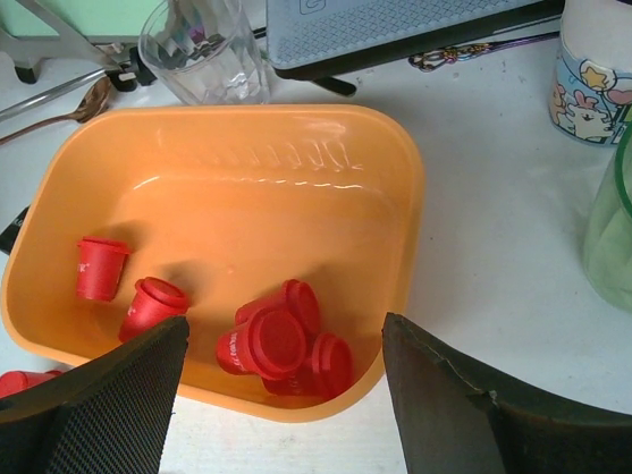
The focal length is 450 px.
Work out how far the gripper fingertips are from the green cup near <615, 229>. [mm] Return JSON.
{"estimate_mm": 140}
